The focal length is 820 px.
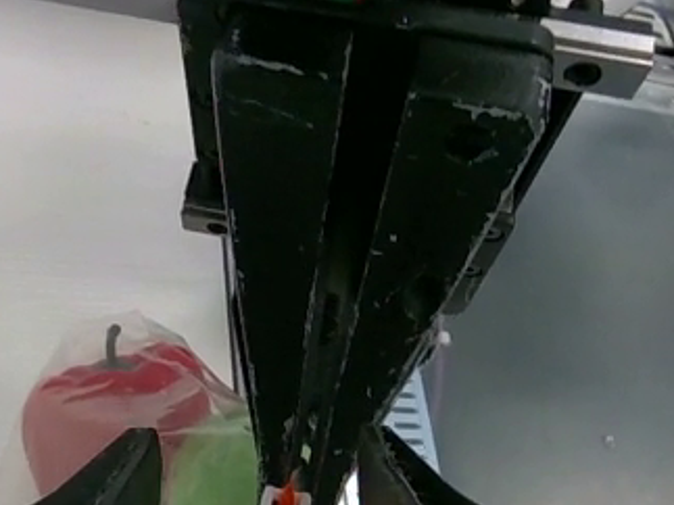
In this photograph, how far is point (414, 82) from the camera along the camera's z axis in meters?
0.131

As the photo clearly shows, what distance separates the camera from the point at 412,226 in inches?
5.78

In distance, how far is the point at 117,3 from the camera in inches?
27.07

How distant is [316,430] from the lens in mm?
167

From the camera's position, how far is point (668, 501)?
0.574m

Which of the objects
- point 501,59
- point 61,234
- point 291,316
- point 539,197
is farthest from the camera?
point 539,197

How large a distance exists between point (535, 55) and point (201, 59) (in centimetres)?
5.6

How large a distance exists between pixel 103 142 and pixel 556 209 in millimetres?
372

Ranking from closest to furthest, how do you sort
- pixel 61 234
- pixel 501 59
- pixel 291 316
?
pixel 501 59 → pixel 291 316 → pixel 61 234

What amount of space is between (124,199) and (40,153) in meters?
0.064

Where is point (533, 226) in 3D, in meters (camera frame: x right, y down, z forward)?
(0.157, -0.019, 0.683)

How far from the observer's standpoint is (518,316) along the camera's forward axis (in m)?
0.620

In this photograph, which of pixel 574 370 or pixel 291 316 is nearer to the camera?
pixel 291 316

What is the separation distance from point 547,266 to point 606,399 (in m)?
0.115

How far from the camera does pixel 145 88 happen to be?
61.0 cm

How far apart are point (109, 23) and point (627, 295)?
0.460 meters

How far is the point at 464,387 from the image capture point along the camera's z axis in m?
0.564

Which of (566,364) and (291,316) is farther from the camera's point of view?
(566,364)

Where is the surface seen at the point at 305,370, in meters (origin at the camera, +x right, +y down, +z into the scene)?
(-0.006, 0.023, 0.161)

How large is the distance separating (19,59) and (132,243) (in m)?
0.171

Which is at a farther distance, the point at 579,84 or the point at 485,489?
the point at 485,489

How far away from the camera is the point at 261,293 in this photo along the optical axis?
15.7 cm

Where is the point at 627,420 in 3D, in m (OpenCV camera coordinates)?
(0.209, 0.122, 0.602)
